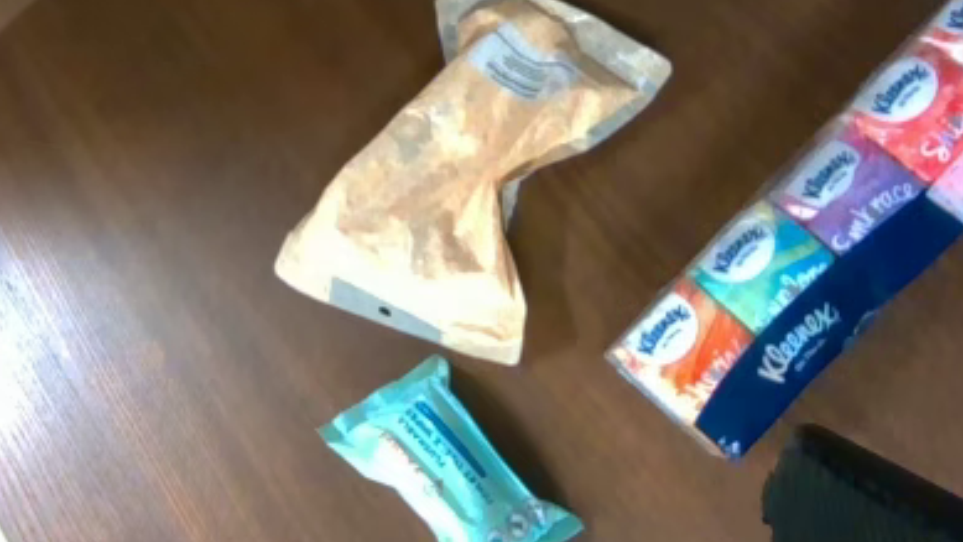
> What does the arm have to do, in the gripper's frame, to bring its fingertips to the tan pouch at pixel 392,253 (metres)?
right: 0.006 metres, then down: 0.155 metres, then forward: 0.317 metres
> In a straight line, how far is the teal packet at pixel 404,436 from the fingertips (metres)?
0.326 metres
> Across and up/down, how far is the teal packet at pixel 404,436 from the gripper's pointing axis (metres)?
right: 0.012 metres, then down: 0.219 metres
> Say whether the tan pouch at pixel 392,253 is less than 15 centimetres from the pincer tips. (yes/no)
no
